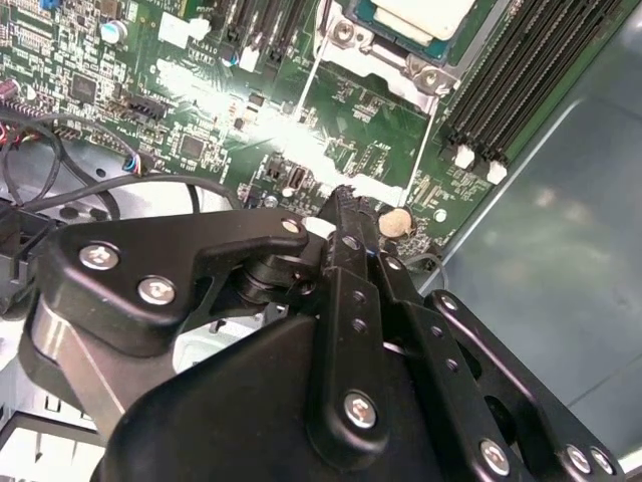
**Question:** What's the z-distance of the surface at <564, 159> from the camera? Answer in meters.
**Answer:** The surface at <564, 159> sits about 0.188 m away.

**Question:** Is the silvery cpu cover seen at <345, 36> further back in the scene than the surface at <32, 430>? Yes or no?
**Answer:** No.

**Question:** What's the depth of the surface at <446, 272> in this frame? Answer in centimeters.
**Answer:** That's 24.8 cm.

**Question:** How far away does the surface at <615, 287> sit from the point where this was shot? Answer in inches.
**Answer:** Roughly 9.5 in from the viewpoint.

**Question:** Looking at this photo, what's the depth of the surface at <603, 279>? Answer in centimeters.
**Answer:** Depth: 24.0 cm.

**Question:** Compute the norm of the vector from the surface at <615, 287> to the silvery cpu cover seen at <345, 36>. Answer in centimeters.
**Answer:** About 21.9 cm.

